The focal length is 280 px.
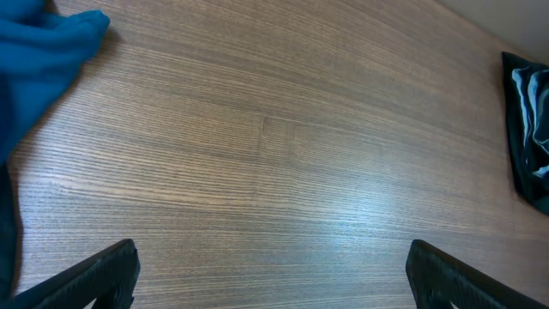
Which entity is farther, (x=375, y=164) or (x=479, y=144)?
(x=479, y=144)

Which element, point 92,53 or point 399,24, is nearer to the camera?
point 92,53

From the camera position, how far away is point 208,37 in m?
0.28

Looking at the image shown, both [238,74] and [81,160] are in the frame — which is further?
[238,74]

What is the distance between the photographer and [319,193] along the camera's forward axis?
0.31 meters

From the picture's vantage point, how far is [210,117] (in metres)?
0.27

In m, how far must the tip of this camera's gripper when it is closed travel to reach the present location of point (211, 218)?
0.17

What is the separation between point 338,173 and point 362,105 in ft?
0.33

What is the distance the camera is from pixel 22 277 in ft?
0.62

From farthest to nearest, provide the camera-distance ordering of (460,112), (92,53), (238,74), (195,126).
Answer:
(460,112), (238,74), (195,126), (92,53)

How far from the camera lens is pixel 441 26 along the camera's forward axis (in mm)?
466

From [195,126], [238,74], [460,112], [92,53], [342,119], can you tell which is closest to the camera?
[92,53]

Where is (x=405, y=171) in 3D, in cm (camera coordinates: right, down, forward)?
(17.5, 2.1, 37.3)

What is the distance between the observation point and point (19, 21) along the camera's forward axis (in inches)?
7.59

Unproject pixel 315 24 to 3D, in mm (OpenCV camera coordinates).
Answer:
(50, -162, 344)

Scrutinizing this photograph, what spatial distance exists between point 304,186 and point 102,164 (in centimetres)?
19.0

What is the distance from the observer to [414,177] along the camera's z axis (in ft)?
1.24

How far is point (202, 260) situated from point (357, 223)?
7.02 inches

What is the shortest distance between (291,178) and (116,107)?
0.575ft

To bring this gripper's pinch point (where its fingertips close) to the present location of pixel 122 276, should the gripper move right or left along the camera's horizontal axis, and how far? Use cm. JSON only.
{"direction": "left", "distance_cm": 4.6}

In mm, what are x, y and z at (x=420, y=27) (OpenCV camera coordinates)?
(232, -203, 439)

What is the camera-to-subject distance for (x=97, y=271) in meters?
0.07

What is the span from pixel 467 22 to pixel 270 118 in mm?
464

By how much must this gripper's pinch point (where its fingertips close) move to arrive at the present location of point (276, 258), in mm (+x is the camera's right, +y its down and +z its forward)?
(2, 68, 178)

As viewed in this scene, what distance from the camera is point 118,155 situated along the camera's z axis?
228mm

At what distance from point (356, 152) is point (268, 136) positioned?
0.389 ft

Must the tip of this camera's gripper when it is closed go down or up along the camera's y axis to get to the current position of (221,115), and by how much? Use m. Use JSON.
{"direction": "up", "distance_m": 0.073}
